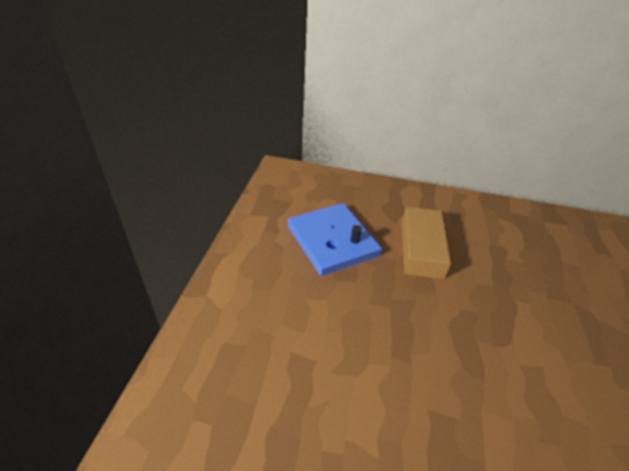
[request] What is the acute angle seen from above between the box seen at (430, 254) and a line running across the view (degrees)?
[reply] 83 deg
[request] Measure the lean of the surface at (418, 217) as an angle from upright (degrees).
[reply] 90 deg
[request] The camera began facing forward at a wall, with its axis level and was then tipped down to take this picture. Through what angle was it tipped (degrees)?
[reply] 43 deg
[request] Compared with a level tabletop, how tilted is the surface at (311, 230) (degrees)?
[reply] 0 deg
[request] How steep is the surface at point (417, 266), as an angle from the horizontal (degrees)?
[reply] 89 deg
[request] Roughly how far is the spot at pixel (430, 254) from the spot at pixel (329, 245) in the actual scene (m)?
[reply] 0.128 m
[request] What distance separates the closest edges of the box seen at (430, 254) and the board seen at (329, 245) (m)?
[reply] 0.031 m
